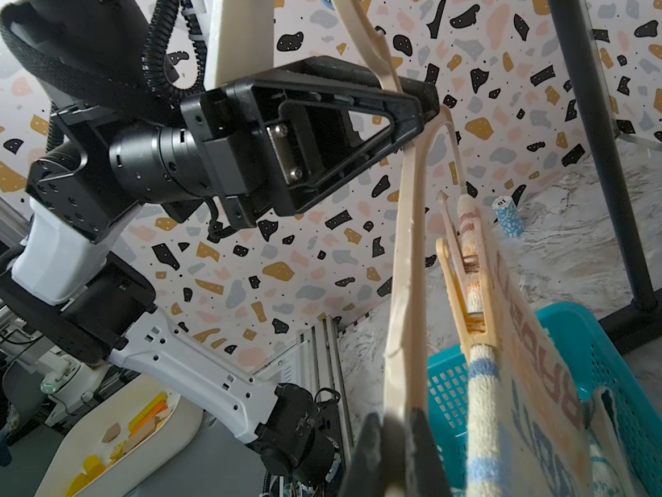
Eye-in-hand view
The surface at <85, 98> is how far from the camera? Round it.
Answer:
22cm
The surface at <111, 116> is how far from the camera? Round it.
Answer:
25cm
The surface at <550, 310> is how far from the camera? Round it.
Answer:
42cm
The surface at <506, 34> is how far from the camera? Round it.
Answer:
66cm
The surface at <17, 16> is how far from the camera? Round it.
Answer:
20cm
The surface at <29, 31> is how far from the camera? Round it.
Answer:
21cm
